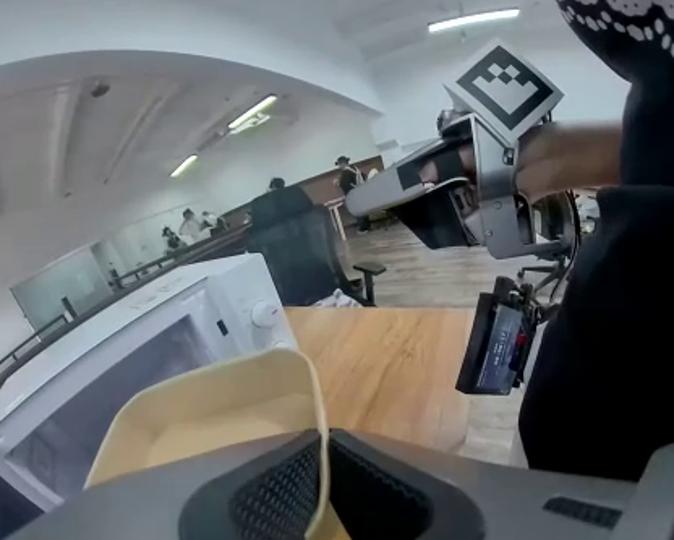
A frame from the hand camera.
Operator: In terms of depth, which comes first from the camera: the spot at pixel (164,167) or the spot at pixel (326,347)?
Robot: I'd say the spot at pixel (326,347).
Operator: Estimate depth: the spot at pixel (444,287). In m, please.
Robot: Roughly 2.28 m from the viewpoint.
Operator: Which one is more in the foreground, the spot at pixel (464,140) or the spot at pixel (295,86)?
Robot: The spot at pixel (464,140), it seems.
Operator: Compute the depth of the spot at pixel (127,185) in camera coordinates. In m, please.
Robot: It's 4.00 m away.
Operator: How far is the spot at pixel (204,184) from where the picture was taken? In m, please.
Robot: The camera is 4.63 m from the spot at pixel (204,184).
